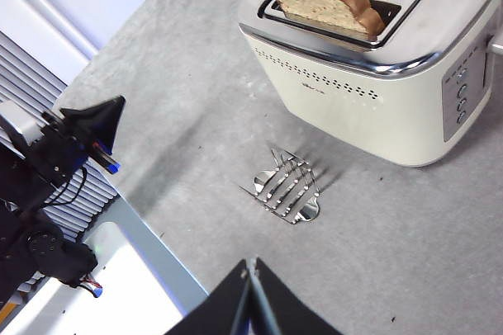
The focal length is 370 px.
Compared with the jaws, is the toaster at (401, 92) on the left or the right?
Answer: Easy: right.
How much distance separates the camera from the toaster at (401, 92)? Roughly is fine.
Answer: The camera is 32 centimetres from the toaster at (401, 92).
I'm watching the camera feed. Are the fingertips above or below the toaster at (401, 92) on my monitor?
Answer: In the image, the fingertips are below the toaster at (401, 92).
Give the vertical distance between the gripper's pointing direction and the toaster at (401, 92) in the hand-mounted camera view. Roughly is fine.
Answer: 4 centimetres up in the tool frame.
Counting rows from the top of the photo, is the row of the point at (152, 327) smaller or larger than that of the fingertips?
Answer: The row number is larger for the point at (152, 327).
